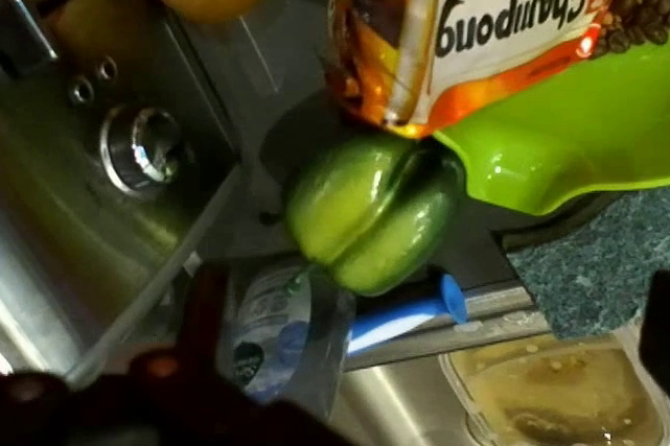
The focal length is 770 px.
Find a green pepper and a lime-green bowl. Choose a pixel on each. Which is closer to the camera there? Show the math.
Green pepper: pixel (376, 193), depth ≈ 35.2 cm
Lime-green bowl: pixel (655, 115), depth ≈ 31.7 cm
Comparison: 31.7 < 35.2
Closer: lime-green bowl
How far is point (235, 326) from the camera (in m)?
0.448
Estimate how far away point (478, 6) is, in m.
0.241
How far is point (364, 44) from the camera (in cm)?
22.8
